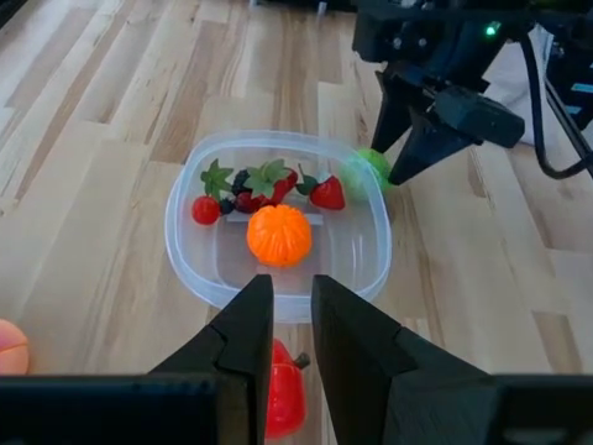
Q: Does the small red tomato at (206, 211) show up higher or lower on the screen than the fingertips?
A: Higher.
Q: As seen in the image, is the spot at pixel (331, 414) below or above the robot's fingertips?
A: Below.
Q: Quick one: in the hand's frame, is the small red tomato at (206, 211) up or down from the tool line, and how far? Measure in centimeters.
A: 5.0 centimetres down.
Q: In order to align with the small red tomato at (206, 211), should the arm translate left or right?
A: Left.
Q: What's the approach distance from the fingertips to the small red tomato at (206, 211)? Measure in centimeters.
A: 23.0 centimetres.
